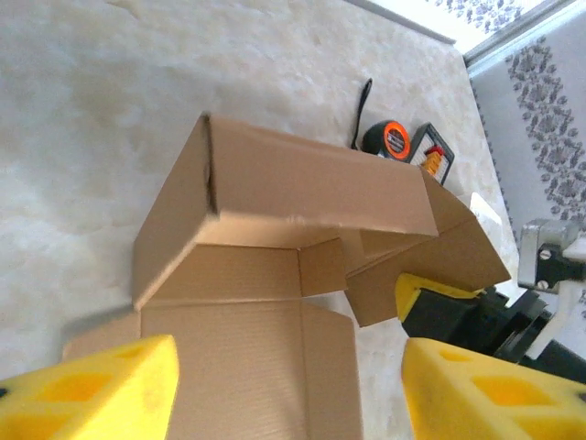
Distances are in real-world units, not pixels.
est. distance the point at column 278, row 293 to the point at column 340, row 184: 182 millimetres
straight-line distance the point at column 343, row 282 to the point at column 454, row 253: 91 millimetres
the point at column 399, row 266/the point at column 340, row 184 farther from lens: the point at column 399, row 266
